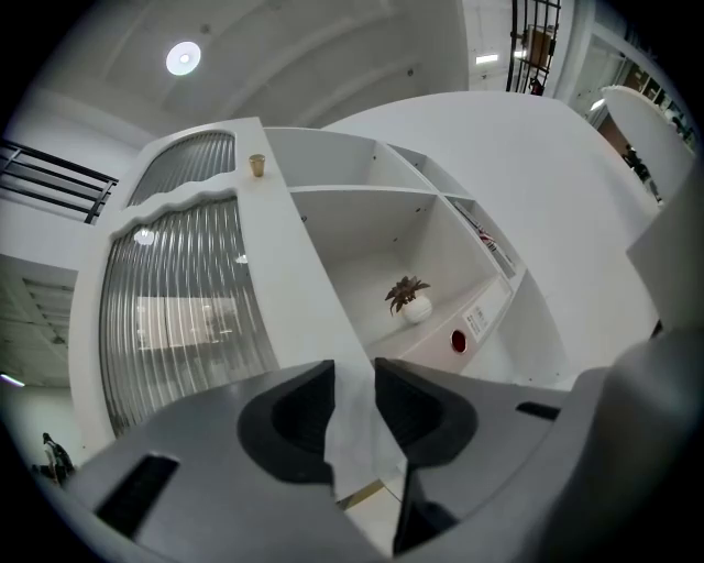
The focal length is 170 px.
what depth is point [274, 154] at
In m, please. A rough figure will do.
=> The depth is 0.37 m.
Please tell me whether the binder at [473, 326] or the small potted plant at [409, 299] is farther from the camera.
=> It would be the small potted plant.
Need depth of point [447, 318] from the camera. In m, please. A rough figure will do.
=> About 0.19 m.
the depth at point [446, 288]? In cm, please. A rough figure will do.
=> Depth: 43 cm.
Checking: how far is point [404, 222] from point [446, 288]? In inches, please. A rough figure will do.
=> Estimated: 9 in.
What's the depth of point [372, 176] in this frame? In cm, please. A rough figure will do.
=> Depth: 55 cm.
